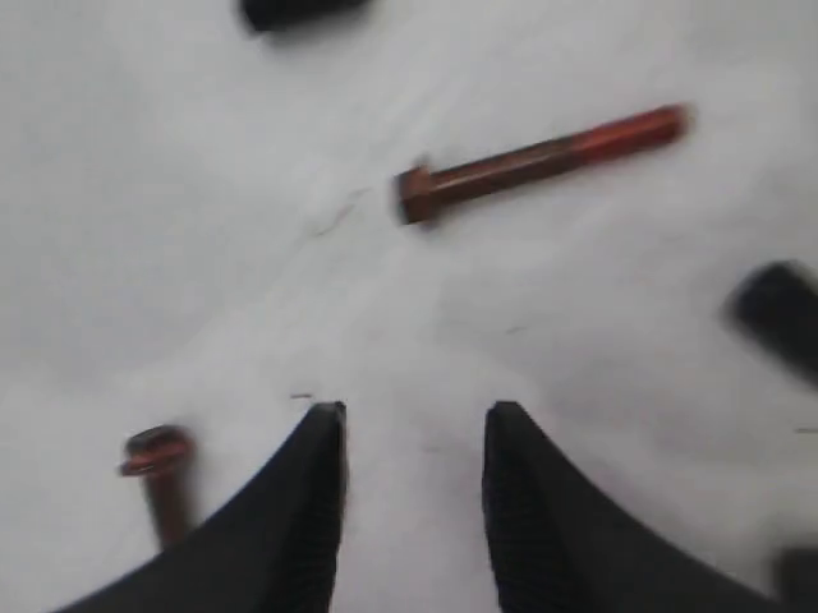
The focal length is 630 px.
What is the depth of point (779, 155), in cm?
18.1
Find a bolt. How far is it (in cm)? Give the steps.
Pixel: (537, 158)
Endpoints: (396, 200), (687, 117)
Size in the image = sqrt((687 - 396)^2 + (200 - 117)^2) = 303 px
True size ≈ 8.6 cm
Distance = focal length * true size / size in the image = 630 * 8.6 / 303 = 17.9 cm
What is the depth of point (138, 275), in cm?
21.8
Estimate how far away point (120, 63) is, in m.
0.214
